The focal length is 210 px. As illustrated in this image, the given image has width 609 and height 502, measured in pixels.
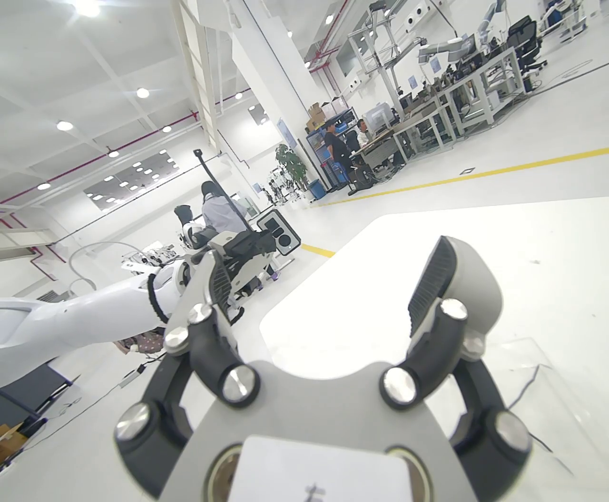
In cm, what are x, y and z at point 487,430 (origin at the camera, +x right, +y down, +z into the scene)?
(4.7, 5.6, 6.0)

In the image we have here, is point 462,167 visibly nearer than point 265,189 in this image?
Yes

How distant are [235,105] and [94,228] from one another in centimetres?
497.7

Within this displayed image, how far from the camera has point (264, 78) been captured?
4.022m

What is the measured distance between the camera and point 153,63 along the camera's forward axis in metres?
4.401

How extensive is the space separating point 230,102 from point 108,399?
6.901 meters

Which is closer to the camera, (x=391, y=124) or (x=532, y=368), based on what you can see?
(x=532, y=368)

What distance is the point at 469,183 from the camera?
2.129m

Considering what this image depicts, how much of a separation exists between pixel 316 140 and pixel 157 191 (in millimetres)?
4830

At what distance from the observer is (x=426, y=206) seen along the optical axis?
224.4cm

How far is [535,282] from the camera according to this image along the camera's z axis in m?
0.291

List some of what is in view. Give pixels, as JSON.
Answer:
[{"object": "thin cable", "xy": [534, 375]}, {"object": "upright tie", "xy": [216, 185]}]

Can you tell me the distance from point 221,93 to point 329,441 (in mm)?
7449

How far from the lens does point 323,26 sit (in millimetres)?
5621

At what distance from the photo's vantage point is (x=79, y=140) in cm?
476.1

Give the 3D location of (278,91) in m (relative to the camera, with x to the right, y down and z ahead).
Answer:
(-0.871, -2.835, 4.163)

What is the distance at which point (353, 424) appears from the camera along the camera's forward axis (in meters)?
0.054

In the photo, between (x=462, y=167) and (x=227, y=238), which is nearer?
(x=227, y=238)
